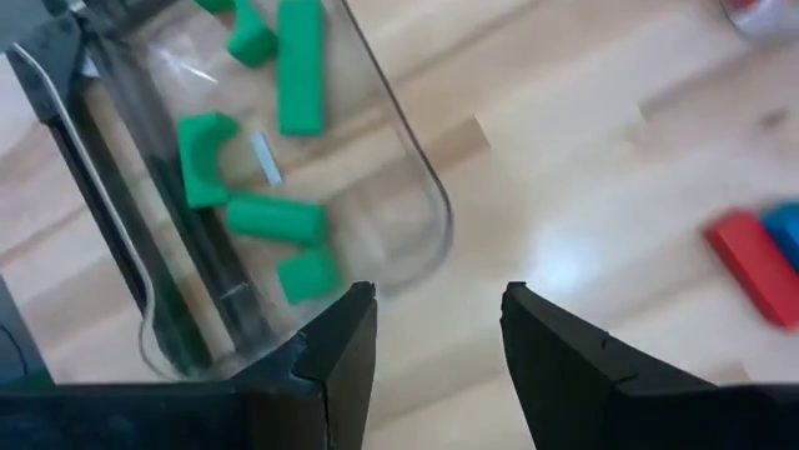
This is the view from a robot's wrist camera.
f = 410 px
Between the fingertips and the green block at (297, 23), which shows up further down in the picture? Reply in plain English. The fingertips are further down in the picture.
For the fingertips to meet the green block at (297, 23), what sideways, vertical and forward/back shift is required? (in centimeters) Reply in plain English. Looks like 8.0 cm to the left, 9.2 cm up and 19.8 cm forward.
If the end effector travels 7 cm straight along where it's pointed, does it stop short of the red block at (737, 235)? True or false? True
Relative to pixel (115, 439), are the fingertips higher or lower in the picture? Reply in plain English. The fingertips are higher in the picture.
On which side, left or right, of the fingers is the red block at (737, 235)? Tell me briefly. Hmm, right.
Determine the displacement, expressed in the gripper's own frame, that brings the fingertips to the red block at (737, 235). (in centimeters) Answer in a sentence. In the end effector's own frame, reaching the red block at (737, 235) takes a move of 19.4 cm to the right, 3.2 cm down and 13.3 cm forward.
